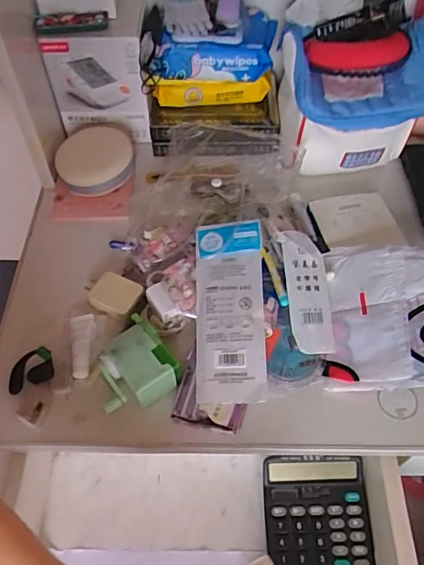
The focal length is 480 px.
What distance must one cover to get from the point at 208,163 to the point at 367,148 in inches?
8.79

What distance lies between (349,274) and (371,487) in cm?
24.6

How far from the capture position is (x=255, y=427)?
0.48 metres

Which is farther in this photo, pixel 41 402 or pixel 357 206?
pixel 357 206

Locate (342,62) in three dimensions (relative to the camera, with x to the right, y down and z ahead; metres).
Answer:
(0.162, -0.272, 0.616)

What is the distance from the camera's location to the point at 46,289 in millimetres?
588

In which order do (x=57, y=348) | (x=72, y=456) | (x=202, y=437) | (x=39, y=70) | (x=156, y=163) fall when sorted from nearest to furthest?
1. (x=202, y=437)
2. (x=57, y=348)
3. (x=72, y=456)
4. (x=39, y=70)
5. (x=156, y=163)

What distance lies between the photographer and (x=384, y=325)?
51.2 centimetres

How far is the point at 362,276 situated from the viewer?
21.63 inches

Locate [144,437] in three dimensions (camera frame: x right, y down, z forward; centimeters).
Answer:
(-6.9, 15.9, 47.4)

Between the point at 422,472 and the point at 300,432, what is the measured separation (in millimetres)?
219

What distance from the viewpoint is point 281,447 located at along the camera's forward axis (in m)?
0.47

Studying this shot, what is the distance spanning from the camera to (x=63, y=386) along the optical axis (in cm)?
50.0

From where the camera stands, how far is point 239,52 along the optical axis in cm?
65.3

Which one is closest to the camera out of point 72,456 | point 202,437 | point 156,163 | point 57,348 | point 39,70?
point 202,437

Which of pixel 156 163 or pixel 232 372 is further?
pixel 156 163

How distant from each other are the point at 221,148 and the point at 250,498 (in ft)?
1.57

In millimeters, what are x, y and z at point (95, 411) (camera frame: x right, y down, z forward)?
(-124, 137, 494)

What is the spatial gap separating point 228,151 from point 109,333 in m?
0.33

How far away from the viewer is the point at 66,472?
583mm

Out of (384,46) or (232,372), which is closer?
(232,372)

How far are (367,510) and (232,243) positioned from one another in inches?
13.34

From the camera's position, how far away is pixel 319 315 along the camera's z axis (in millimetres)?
531
